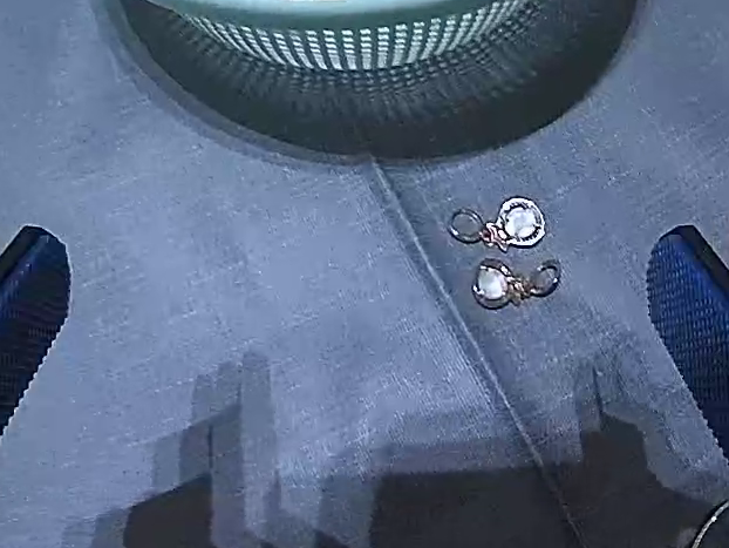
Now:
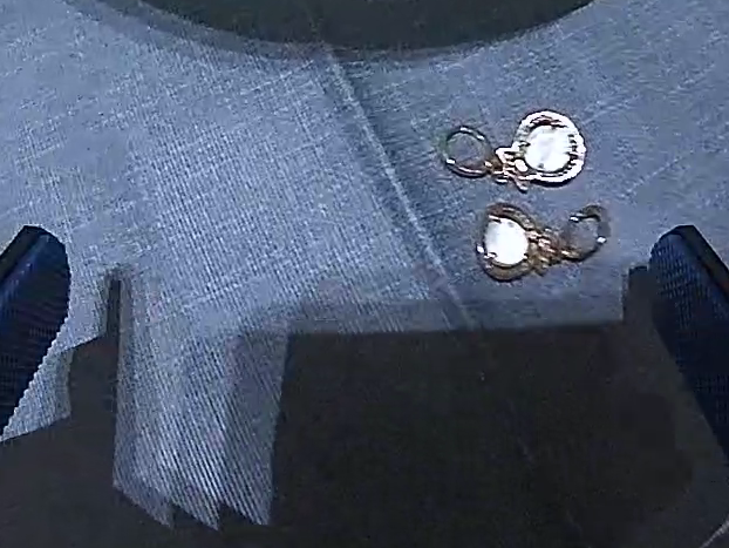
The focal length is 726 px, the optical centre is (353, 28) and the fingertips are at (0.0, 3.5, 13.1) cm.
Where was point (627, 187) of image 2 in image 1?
[575, 247]
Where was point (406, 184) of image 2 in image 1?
[427, 249]
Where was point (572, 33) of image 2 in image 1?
[539, 143]
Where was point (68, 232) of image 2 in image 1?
[194, 284]
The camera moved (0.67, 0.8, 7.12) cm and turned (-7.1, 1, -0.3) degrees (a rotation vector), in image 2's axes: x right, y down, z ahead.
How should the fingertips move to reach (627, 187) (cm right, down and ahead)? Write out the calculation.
In image 1: (575, 247)
Lens distortion: noticeable, but triangulation still works here
With the camera's turn undone = (575, 247) rotated by (7.1, -1, 0.3) degrees = (554, 152)
Parallax in x = 554 − 627 = -73 px
Pixels from centre = 554 − 353 = 201 px
Depth = (focal length × move right − pixels from centre × move ahead) ÷ parallax = (726 × 0.67 − 201 × 7.12) ÷ (-73) = (486.42 − 1431.12) ÷ (-73) = -944.7 ÷ (-73) = 12.9 cm
Right of the camera ≈ 5.2 cm
Down from the camera ≈ 3.0 cm
From the fingertips = (right, down, depth) − fingertips = (5.2, 3.0, 12.9) − (0.0, 3.5, 13.1) = (5.2, -0.5, -0.2) cm
Between the fingers? no
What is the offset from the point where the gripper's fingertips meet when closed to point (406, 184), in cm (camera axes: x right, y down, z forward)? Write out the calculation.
In image 1: (427, 249)
Lens distortion: too large to triangulate
Depth ≈ 13.5 cm
Right of the camera = (x − centre x) × depth ÷ focal length = (406 − 353) × 13.5 ÷ 726 = 1.0 cm
Down from the camera = (y − centre y) × depth ÷ focal length = (184 − 28) × 13.5 ÷ 726 = 2.9 cm
From the fingertips = (right, down, depth) − fingertips = (1.0, 2.9, 13.5) − (0.0, 3.5, 13.1) = (1.0, -0.6, 0.4) cm
Between the fingers? maybe
